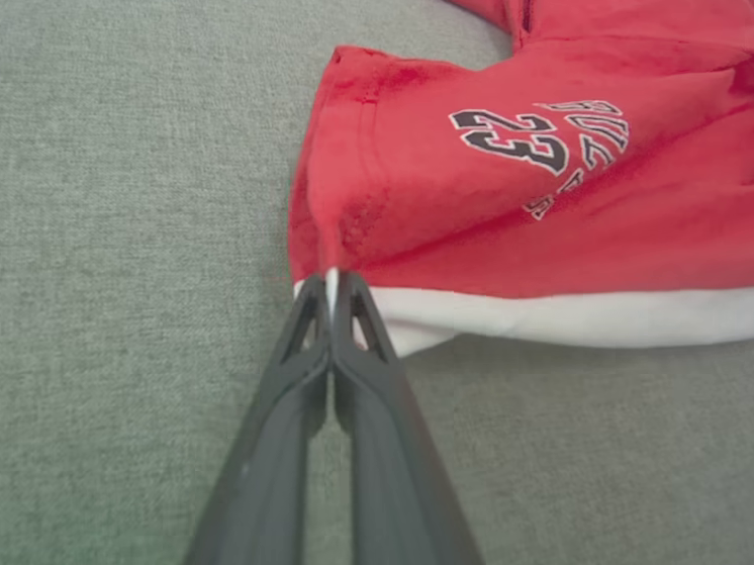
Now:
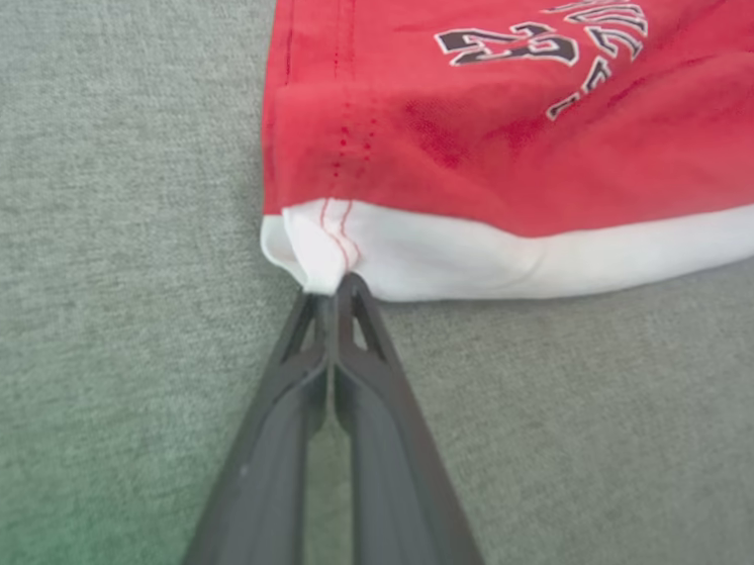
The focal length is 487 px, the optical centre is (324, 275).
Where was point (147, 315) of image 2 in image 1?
[182, 366]
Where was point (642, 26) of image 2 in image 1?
[622, 144]
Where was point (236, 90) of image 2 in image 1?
[271, 187]
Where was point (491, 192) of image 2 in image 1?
[478, 286]
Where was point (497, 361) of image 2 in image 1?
[474, 433]
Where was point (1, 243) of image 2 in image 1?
[76, 298]
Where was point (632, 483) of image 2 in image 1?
[593, 558]
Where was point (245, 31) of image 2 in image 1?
[284, 140]
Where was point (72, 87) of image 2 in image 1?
[143, 178]
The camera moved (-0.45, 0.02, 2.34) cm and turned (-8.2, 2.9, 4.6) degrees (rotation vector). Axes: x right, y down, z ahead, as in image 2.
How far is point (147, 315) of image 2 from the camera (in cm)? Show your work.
Same point in image 1: (182, 366)
Lens distortion: small
With the camera's turn undone = (182, 366) rotated by (8.2, -2.9, -4.6) degrees = (163, 308)
Shift in x = 163 - 147 = 16 px
Pixels from centre = 163 - 324 = -161 px
Depth = (focal length * move right - pixels from centre * move ahead) / shift = (487 * (-0.45) - (-161) * 2.34) / 16 = (-219.15 - (-376.74)) / 16 = 157.59 / 16 = 9.8 cm
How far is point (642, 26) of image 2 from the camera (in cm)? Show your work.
Same point in image 1: (622, 144)
Lens distortion: too large to triangulate
Depth ~ 14.7 cm
